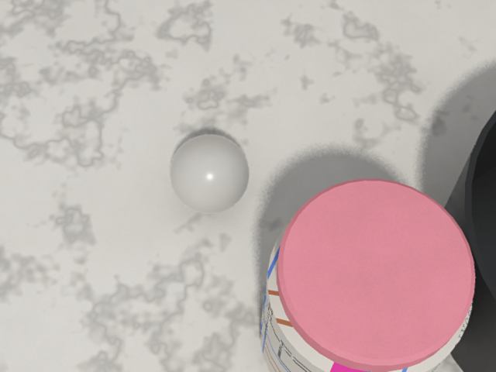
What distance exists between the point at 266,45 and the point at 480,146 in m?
0.176

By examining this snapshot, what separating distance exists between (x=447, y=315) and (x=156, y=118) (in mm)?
228

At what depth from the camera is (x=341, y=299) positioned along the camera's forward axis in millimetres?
367

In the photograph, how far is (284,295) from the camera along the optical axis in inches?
14.52

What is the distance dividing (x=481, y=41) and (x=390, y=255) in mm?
228

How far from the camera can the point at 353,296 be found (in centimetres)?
36.8

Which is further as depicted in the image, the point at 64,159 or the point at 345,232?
the point at 64,159

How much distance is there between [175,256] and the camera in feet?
1.610

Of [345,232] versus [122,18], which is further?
[122,18]

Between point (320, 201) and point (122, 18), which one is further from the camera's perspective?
point (122, 18)

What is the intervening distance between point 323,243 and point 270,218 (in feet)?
0.414

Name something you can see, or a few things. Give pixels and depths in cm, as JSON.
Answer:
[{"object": "jar", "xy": [366, 283], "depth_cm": 37.0}]

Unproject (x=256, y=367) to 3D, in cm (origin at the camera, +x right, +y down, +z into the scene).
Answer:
(0.5, 9.3, 46.7)

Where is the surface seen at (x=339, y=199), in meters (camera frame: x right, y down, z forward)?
(0.039, 0.006, 0.385)

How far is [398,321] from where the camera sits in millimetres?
364

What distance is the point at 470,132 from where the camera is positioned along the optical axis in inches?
20.73

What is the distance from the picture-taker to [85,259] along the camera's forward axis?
0.489m

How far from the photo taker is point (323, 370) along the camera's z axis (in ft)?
1.230
